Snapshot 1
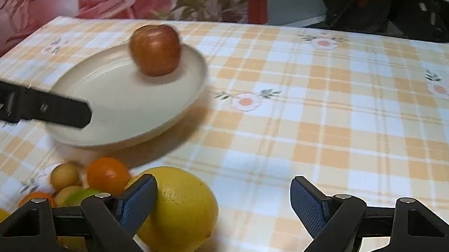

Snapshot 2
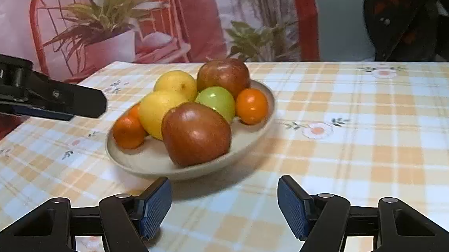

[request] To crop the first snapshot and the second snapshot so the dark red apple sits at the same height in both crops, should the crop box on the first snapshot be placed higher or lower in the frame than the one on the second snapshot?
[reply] higher
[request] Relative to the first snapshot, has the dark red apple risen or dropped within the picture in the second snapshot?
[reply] dropped
